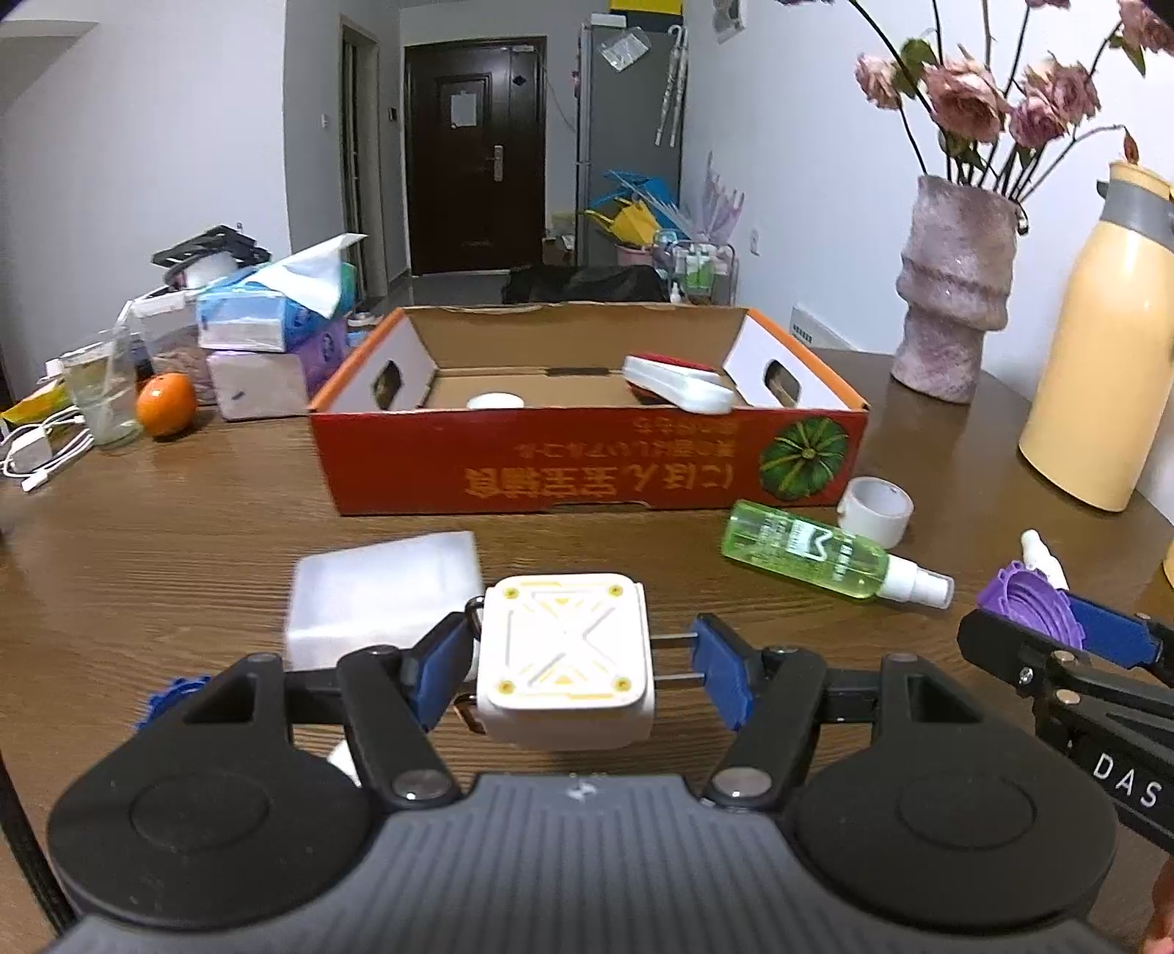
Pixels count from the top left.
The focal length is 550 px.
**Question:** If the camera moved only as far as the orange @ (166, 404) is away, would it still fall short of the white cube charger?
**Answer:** No

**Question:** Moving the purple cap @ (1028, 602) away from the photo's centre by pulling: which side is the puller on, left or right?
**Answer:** Right

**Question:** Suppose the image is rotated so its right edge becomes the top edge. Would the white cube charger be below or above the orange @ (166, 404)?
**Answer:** Above

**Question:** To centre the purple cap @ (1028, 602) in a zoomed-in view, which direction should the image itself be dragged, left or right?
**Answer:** Left

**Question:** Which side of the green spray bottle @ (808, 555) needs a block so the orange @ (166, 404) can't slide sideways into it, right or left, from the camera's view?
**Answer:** Left

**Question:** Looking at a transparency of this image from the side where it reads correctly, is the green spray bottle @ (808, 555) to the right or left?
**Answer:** Right

